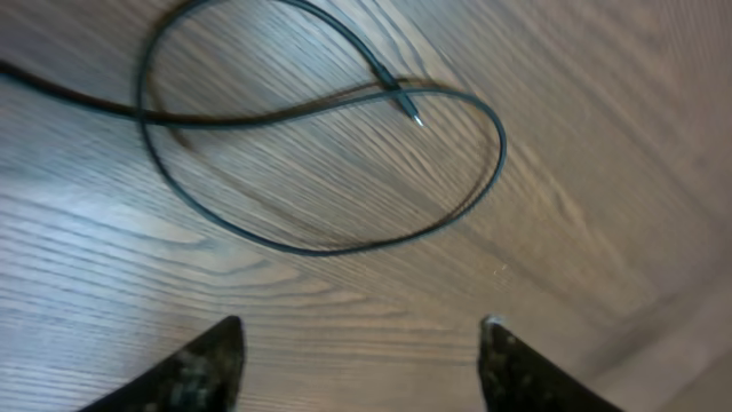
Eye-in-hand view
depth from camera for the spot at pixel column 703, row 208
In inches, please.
About 17.1 in.
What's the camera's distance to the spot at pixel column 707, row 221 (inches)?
About 18.0 in from the camera.
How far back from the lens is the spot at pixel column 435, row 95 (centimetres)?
Roughly 22.1 cm from the viewpoint.
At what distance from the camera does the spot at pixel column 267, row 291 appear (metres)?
0.249 m, roughly.
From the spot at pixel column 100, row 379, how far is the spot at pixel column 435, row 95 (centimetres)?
Close to 27.5 cm.
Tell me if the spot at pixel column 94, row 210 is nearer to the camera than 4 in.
no
